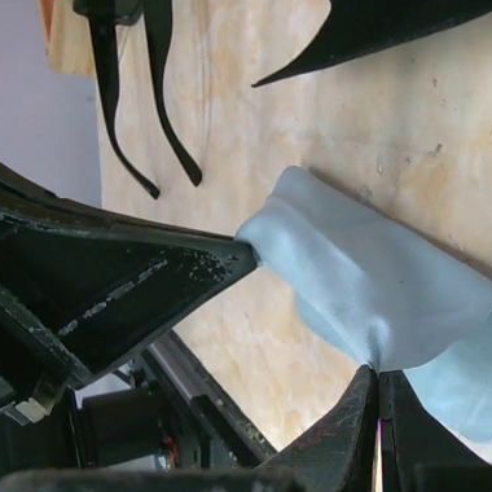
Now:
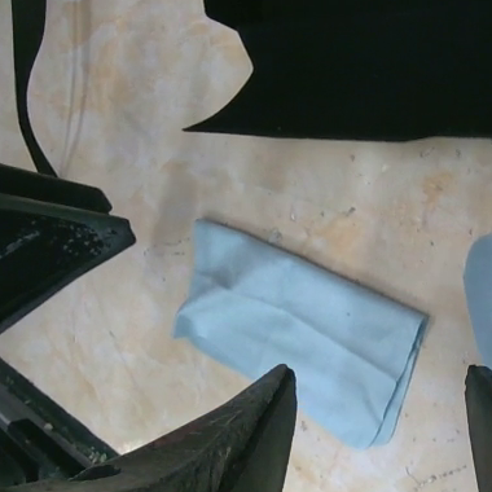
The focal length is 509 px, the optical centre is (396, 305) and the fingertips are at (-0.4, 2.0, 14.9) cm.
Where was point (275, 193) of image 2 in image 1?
[361, 145]
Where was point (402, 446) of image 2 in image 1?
out of view
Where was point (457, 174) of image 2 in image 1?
out of view
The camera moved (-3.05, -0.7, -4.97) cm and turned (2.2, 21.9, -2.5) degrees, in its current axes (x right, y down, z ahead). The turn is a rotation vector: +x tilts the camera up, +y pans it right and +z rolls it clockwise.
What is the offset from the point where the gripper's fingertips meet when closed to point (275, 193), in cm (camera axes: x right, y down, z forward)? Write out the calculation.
Same point in image 1: (361, 145)
Lens distortion: small
With the camera's turn undone = (361, 145) rotated by (-2.2, -21.9, 2.5) degrees = (159, 145)
Disparity in x = 159 − 275 = -116 px
Pixels from centre = 159 − 396 = -237 px
Depth = (focal length × move right − pixels from centre × move ahead) / disparity = (509 × (-3.05) − (-237) × (-4.97)) / (-116) = (-1552.45 − 1177.89) / (-116) = -2730.34 / (-116) = 23.5 cm
Right of the camera = (x − centre x) × depth / focal length = (275 − 396) × 23.5 / 509 = -5.6 cm
Down from the camera = (y − centre y) × depth / focal length = (193 − 305) × 23.5 / 509 = -5.2 cm
Offset = (right, down, depth) − fingertips = (-5.6, -5.2, 23.5) − (-0.4, 2.0, 14.9) = (-5.2, -7.2, 8.6) cm
Between the fingers? no
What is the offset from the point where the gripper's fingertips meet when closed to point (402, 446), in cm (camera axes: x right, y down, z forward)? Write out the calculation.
Same point in image 1: out of view, so can't triangulate
Depth by eye ≈ 21.4 cm
Right of the camera = (x − centre x) × depth / focal length = (402 − 396) × 21.4 / 509 = 0.3 cm
Down from the camera = (y − centre y) × depth / focal length = (446 − 305) × 21.4 / 509 = 5.9 cm
Offset = (right, down, depth) − fingertips = (0.3, 5.9, 21.4) − (-0.4, 2.0, 14.9) = (0.7, 3.9, 6.5) cm
Between the fingers? no
